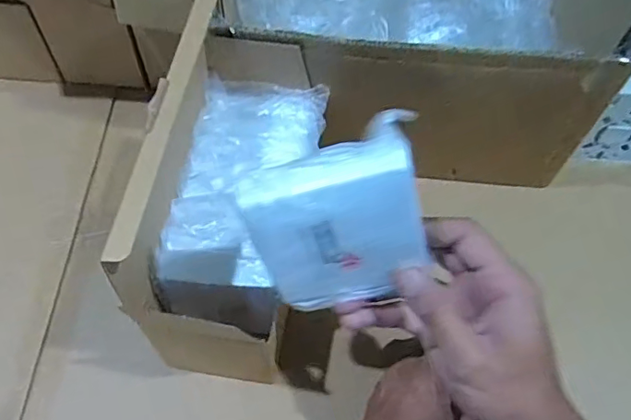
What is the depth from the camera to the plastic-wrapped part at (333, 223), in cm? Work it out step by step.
Edges: (236, 202), (415, 117)
True size across the line of sight: about 10.4 cm
Apparent size = sqrt((415 - 236)^2 + (202 - 117)^2) = 198 px
Focal length: about 540 px
Depth = focal length * true size / apparent size = 540 * 10.4 / 198 = 28.4 cm
